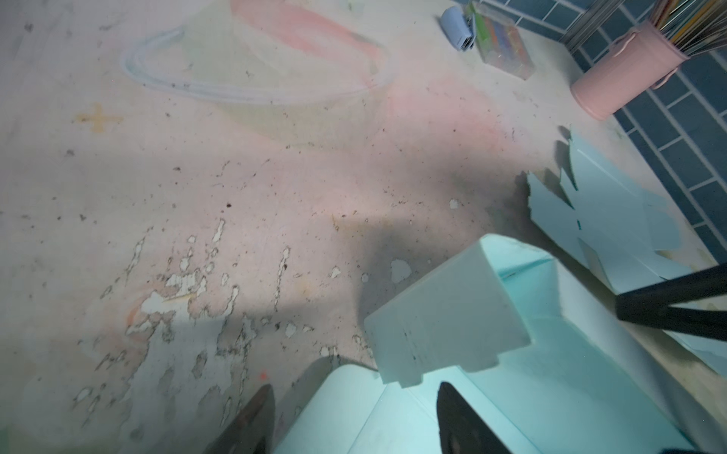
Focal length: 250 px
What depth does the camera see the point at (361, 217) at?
0.214 metres
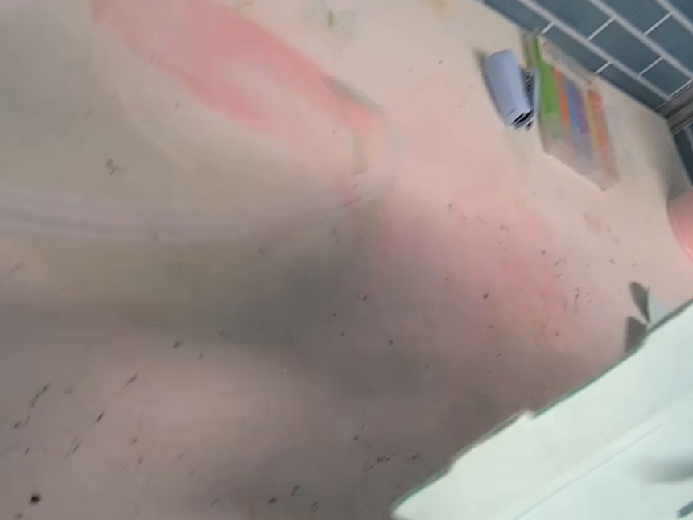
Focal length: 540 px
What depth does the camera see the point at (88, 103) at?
0.263 metres
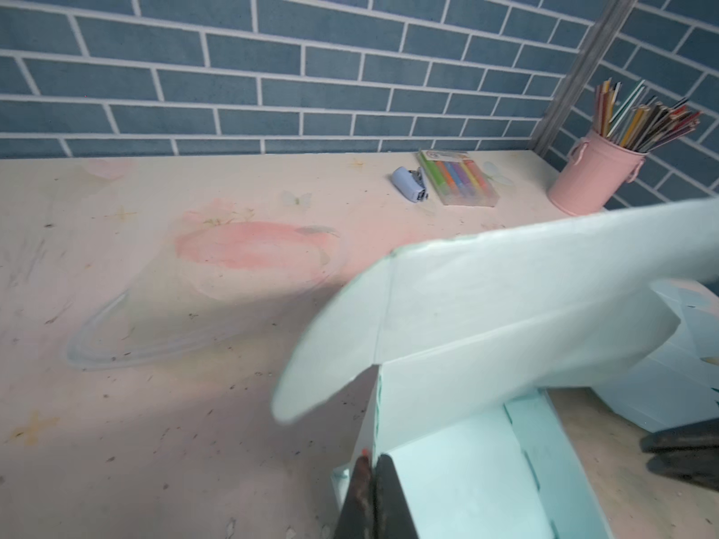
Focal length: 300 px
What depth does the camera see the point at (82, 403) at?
0.223 metres
